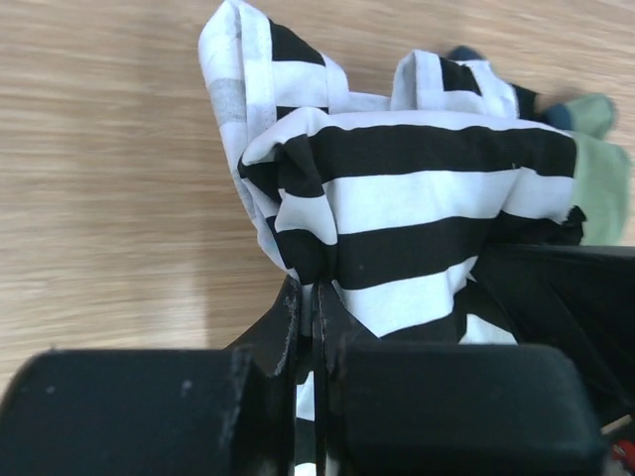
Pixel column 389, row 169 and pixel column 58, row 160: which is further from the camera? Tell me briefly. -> It would be pixel column 58, row 160.
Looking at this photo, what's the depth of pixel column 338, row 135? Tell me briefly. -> The depth is 13.6 centimetres.
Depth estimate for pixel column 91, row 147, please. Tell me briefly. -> About 19.8 centimetres from the camera.
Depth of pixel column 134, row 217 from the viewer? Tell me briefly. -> The camera is 21.2 centimetres from pixel column 134, row 217.
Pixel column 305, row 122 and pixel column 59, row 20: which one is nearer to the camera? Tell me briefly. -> I'd say pixel column 305, row 122.
